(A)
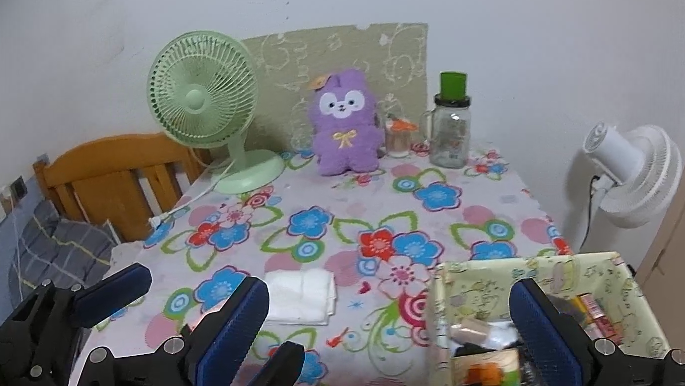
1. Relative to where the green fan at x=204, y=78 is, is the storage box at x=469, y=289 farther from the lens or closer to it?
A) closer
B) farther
A) closer
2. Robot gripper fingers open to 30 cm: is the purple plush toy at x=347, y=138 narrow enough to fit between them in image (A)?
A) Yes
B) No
A) Yes
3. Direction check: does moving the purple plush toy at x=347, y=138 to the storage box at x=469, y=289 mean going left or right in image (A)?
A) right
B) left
A) right
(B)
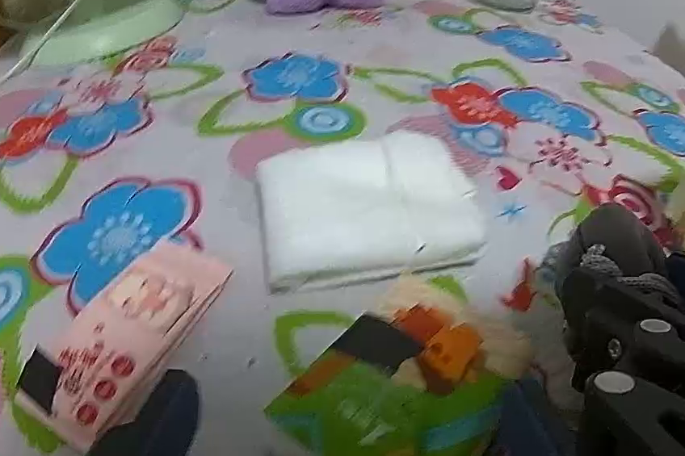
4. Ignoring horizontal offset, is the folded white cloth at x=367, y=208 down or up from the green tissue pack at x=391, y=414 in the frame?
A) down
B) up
B) up
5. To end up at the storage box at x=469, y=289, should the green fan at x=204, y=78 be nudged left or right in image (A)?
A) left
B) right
B) right
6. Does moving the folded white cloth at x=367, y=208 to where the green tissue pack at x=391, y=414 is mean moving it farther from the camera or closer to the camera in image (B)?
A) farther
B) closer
B) closer
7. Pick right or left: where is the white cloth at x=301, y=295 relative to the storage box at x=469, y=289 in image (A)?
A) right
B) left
B) left
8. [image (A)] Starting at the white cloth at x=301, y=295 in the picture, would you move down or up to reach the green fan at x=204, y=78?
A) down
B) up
B) up
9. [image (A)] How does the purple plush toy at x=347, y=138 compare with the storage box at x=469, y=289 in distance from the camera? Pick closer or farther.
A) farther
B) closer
A) farther
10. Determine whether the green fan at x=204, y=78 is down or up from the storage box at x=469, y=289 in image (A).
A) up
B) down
A) up
